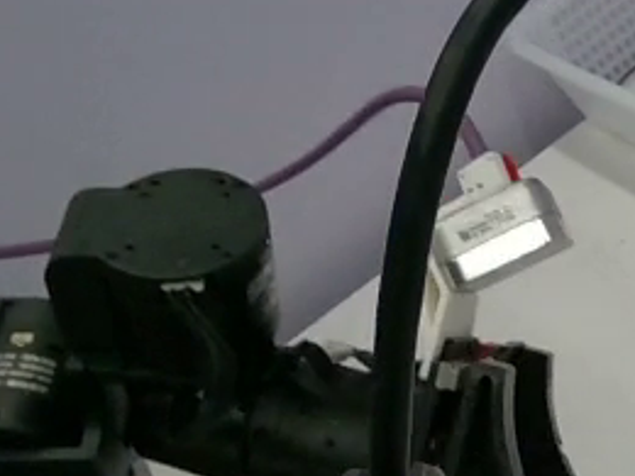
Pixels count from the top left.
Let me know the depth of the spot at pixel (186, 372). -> The camera is 32.9 cm from the spot at pixel (186, 372).
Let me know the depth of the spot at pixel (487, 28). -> The camera is 11.0 cm from the spot at pixel (487, 28).
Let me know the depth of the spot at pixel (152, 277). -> The camera is 30.3 cm from the spot at pixel (152, 277).
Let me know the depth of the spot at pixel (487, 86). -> The camera is 84.1 cm from the spot at pixel (487, 86).
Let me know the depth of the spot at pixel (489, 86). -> The camera is 84.2 cm from the spot at pixel (489, 86).
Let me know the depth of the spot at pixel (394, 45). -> The camera is 79.3 cm from the spot at pixel (394, 45).
